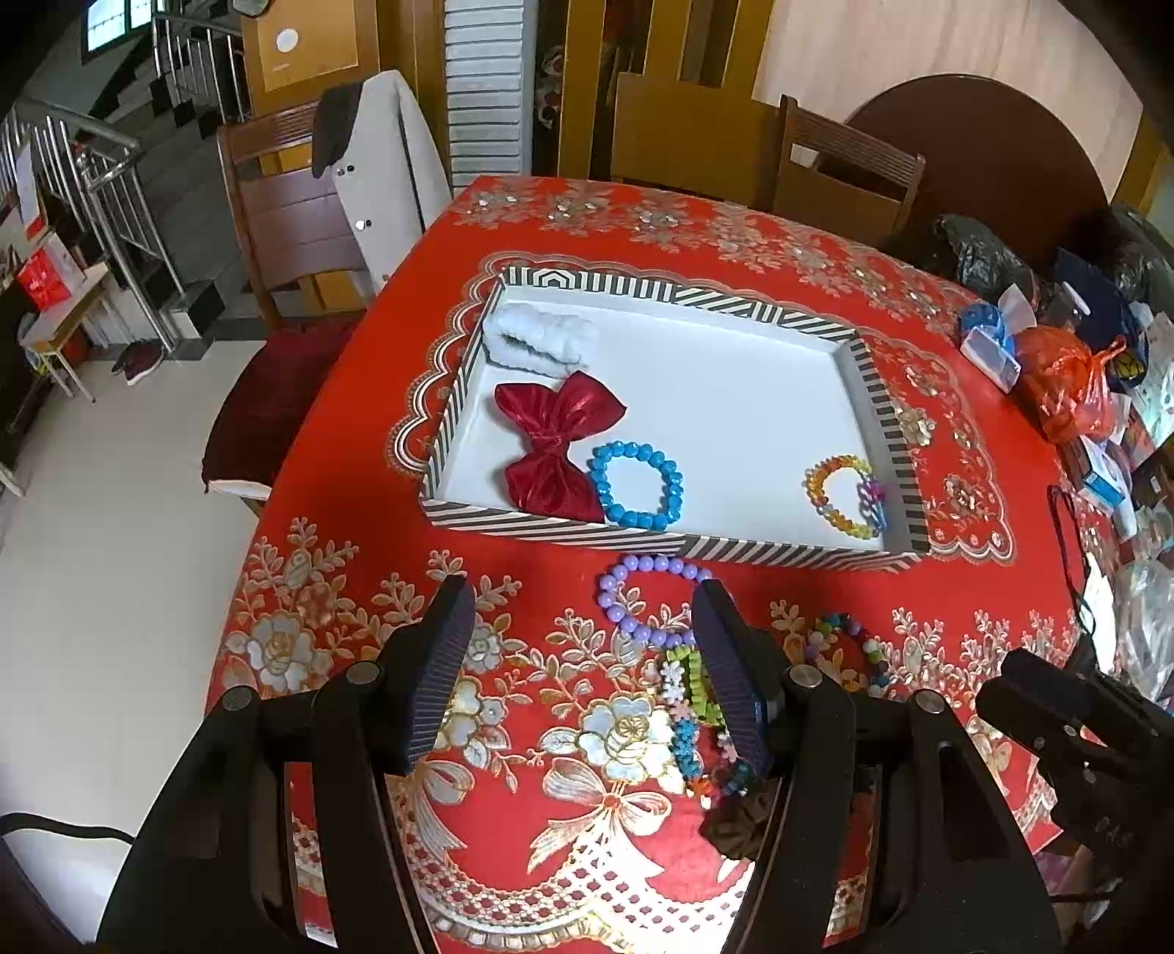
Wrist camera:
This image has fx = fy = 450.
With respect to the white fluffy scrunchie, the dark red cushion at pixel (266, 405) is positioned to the left in the frame.
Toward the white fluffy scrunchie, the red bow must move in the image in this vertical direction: up.
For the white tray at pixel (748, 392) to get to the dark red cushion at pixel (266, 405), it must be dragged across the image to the left.
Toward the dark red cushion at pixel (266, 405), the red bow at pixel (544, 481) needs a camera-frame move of 56.7 centimetres left, 14.1 centimetres up and 42.8 centimetres forward.
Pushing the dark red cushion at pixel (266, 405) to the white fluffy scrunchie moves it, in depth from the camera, closer
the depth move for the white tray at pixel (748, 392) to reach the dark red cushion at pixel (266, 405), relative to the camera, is farther
